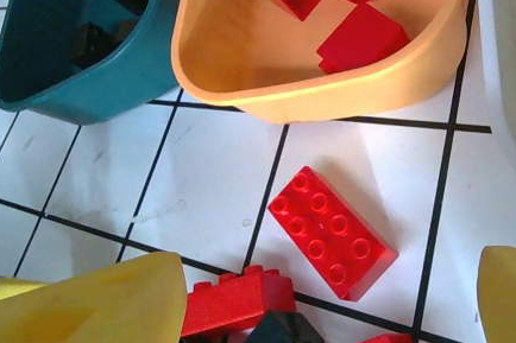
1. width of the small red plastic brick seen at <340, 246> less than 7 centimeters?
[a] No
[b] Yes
b
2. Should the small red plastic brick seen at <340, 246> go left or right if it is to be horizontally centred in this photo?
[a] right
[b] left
b
